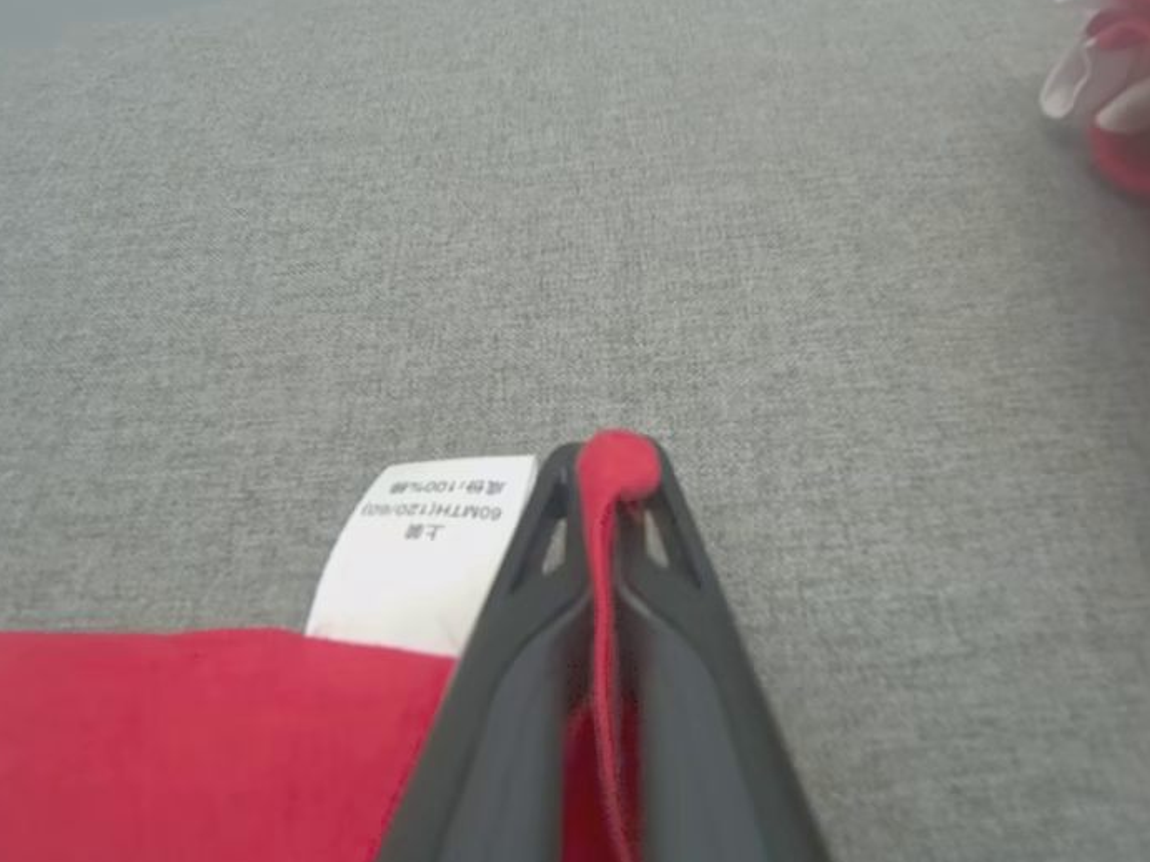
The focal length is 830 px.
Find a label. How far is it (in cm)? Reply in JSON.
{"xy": [428, 533], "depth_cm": 11.2}
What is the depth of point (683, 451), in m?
0.12
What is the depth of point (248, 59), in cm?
23.0
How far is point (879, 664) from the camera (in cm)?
10.3
